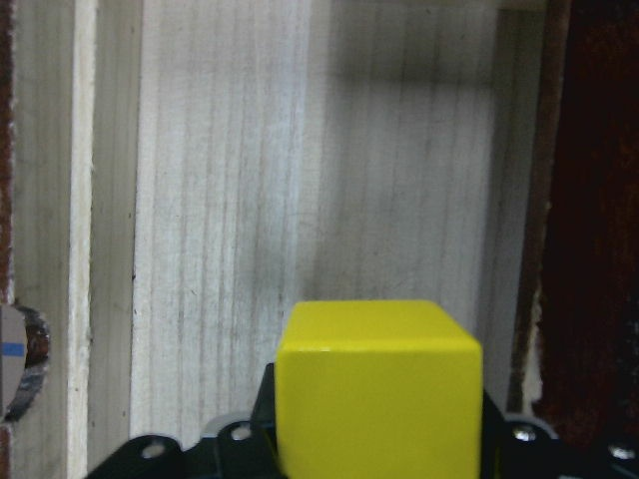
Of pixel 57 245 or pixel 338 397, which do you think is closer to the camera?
pixel 338 397

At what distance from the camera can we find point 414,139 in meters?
0.21

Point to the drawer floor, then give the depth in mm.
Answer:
(229, 200), 213 mm

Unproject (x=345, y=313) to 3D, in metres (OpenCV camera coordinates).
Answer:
(0.006, 0.023, 0.145)

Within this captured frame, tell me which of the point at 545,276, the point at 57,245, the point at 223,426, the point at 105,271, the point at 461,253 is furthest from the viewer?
the point at 461,253

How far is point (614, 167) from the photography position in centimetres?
12.6

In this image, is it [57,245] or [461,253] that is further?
[461,253]

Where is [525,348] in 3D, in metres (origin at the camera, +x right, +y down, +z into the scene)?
(0.057, 0.032, 0.135)

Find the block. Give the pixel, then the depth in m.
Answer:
(378, 388), 0.116 m

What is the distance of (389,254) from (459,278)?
3.5 centimetres

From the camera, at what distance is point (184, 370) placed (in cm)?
22.1

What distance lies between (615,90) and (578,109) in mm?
11

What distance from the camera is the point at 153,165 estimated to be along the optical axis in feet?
0.69

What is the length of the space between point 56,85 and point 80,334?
0.09m

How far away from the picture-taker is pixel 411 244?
8.47 inches

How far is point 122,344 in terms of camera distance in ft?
0.69

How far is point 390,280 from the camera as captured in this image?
21.7 centimetres

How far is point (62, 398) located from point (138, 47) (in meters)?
0.15

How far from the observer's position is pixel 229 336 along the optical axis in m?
0.22
